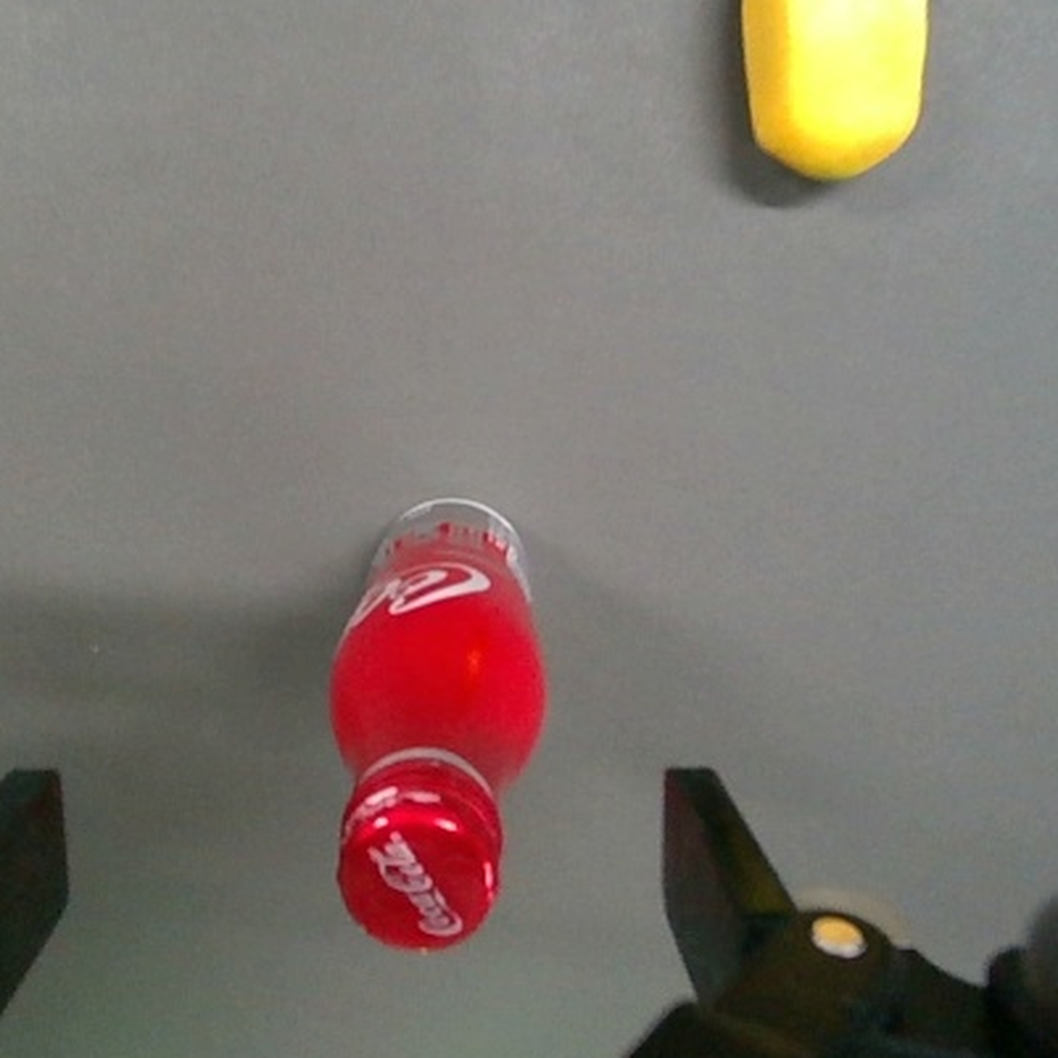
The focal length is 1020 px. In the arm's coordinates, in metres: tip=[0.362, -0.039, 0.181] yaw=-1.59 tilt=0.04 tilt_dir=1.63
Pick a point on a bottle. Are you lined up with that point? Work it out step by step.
Bottle: at (434, 716)
Going straight down, the gripper lands at: (387, 636)
Gap right in the picture ≈ 0.011 m
Gap up in the picture ≈ -0.007 m
Picture right, in the arm's axes = (cos(yaw), sin(yaw)) = (cos(-1.59), sin(-1.59)) = (-0.019, -1.000)
Picture up, in the arm's axes = (-sin(yaw), cos(yaw)) = (1.000, -0.019)
Move = gap right × picture right + gap up × picture up = 0.011 × (-0.019, -1.000) + (-0.007) × (1.000, -0.019) = (-0.007, -0.011) m
Goal = tip + move = (0.362, -0.039) + (-0.007, -0.011) = (0.355, -0.050) m
Length of the move = √((-0.007)² + (-0.011)²) = 0.013 m
Lined up (within 0.02 m)? 0.013 < 0.02, so yes
